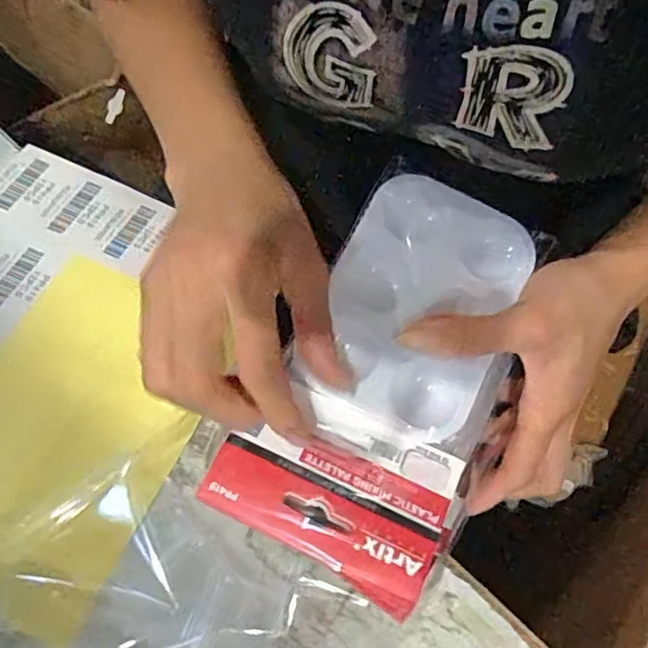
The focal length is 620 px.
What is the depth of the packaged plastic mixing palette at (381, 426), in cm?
28.7
